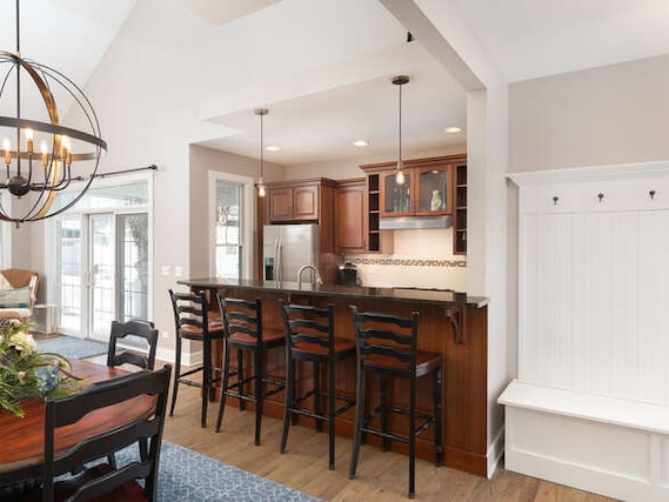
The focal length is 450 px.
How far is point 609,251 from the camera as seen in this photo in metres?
3.04

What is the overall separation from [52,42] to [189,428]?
565 cm

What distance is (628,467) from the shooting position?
103 inches

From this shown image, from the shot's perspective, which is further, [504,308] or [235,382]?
[235,382]

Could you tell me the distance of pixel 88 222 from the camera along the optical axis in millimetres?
6764

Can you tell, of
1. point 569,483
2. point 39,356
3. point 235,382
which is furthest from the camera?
point 235,382

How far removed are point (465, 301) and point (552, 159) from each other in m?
1.30

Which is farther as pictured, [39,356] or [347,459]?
[347,459]

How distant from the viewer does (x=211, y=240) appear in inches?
218

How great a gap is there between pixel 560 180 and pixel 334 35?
7.73ft

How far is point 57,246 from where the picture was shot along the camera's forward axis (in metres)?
7.28

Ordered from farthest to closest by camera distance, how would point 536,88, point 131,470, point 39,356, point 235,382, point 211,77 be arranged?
point 211,77 > point 235,382 > point 536,88 > point 39,356 > point 131,470

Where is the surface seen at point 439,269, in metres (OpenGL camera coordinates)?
(1.32, -0.24, -5.68)

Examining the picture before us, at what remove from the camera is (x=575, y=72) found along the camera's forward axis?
3.12m

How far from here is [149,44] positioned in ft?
18.7

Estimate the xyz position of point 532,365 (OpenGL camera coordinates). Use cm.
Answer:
(143, -83, -329)

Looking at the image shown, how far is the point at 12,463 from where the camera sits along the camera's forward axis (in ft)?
4.75

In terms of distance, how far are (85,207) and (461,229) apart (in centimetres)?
545

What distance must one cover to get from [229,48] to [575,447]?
4.79 m

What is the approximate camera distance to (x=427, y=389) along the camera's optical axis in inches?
122

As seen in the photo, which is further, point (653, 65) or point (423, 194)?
point (423, 194)

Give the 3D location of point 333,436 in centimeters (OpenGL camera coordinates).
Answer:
(-1, -121, -293)

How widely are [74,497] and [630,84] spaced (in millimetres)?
3706
